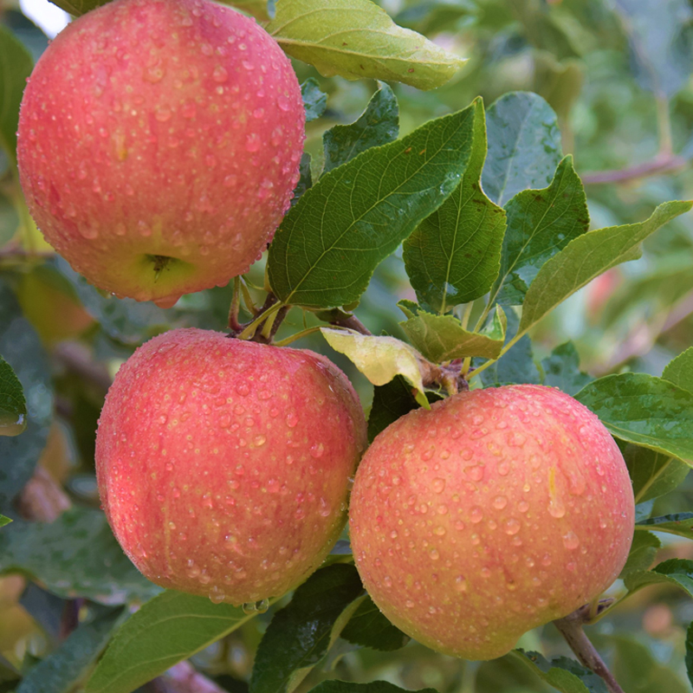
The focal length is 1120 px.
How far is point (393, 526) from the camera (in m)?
0.287
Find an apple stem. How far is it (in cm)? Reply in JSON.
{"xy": [236, 307], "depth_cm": 32.9}
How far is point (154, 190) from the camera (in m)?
0.268
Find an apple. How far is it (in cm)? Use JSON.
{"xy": [489, 517], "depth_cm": 27.7}
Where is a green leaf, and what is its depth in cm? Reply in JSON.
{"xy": [457, 238], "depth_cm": 31.2}
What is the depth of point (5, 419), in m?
0.315
